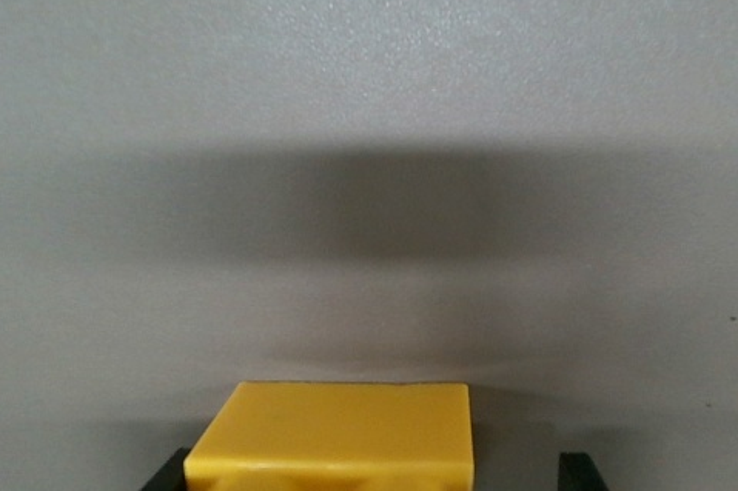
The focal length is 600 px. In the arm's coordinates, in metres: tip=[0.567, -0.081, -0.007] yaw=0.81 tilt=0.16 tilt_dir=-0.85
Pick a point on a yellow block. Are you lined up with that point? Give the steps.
Yellow block: at (338, 485)
Going straight down, the gripper lands at: (387, 459)
Gap right in the image: about -0.008 m
Gap up in the image: about 0.017 m (measured in the arm's xy plane; from this camera angle, the point appears below the landing spot)
Image right, in the arm's axes = (cos(yaw), sin(yaw)) = (cos(0.81), sin(0.81)) = (0.689, 0.724)
Image up, in the arm's axes = (-sin(yaw), cos(yaw)) = (-0.724, 0.689)
Move = gap right * image right + gap up * image up = -0.008 * (0.689, 0.724) + 0.017 * (-0.724, 0.689) = (-0.018, 0.006) m
Goal = tip + move = (0.567, -0.081) + (-0.018, 0.006) = (0.549, -0.075) m
Distance to move = sqrt((-0.018)^2 + 0.006^2) = 0.019 m
Lined up (within 0.02 m)? 0.019 < 0.02, so yes
